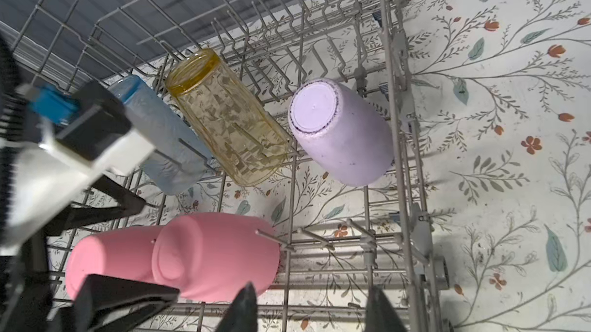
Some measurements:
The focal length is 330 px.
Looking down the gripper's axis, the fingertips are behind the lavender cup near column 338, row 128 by 16.3 cm.
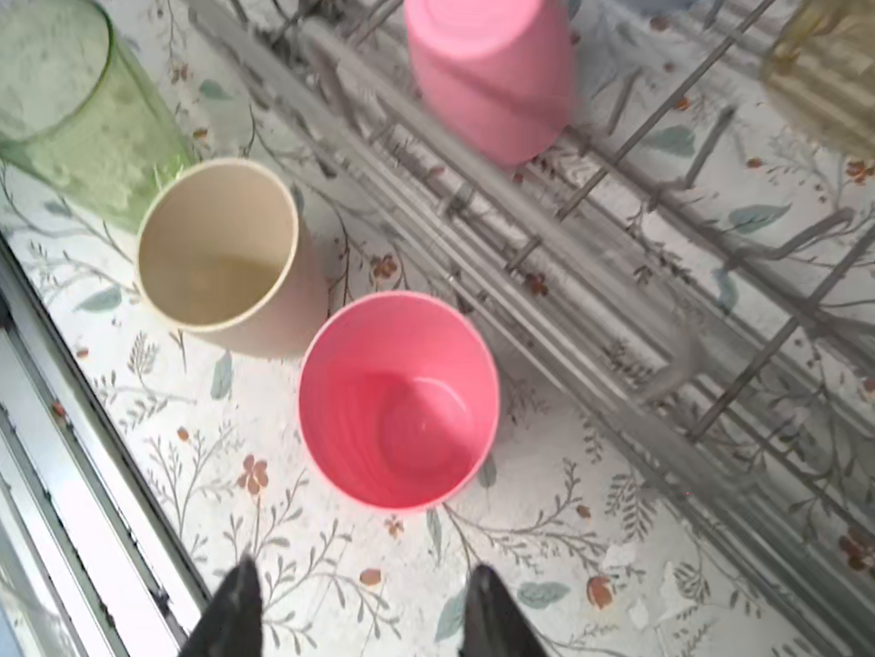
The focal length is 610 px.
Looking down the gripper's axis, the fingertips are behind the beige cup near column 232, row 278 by 24.4 cm.
